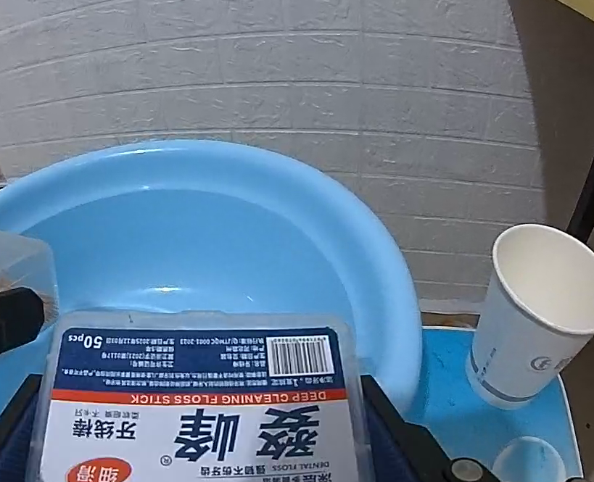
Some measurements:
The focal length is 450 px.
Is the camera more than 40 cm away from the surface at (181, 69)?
Yes
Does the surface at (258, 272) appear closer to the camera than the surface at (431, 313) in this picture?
Yes
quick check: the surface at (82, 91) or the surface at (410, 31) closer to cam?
The surface at (410, 31)
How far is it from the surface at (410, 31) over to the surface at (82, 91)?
About 51.6 cm
